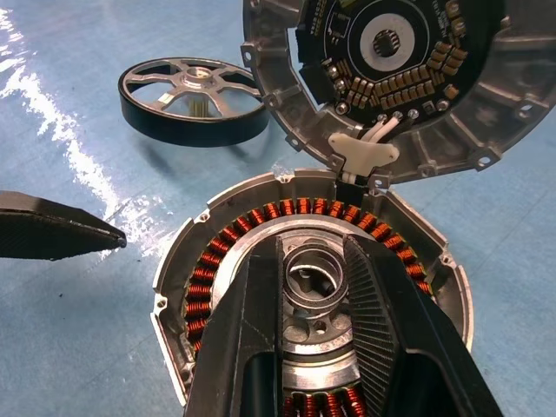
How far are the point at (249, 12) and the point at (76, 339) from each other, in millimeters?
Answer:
roughly 139 millimeters
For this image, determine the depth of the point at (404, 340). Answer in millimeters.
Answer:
roughly 61 millimeters
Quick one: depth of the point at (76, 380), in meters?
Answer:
roughly 0.128 meters
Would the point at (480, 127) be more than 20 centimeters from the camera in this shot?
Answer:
no
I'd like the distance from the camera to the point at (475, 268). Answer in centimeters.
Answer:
roughly 15.3 centimeters
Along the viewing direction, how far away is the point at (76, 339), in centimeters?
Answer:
roughly 13.8 centimeters
